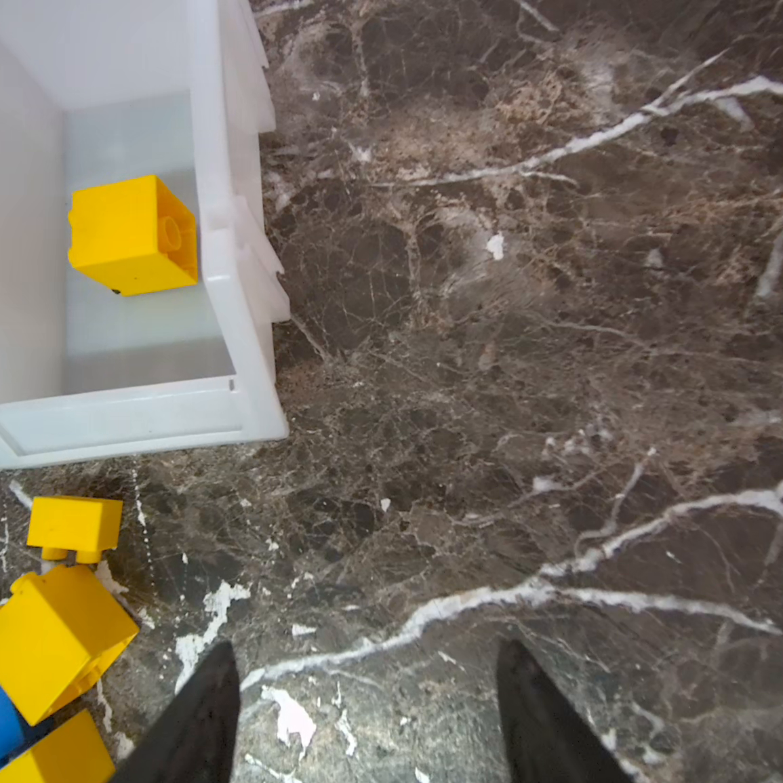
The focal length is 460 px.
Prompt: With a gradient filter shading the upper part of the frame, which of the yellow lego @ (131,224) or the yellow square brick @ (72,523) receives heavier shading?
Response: the yellow lego

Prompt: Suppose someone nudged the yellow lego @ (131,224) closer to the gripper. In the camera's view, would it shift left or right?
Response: right

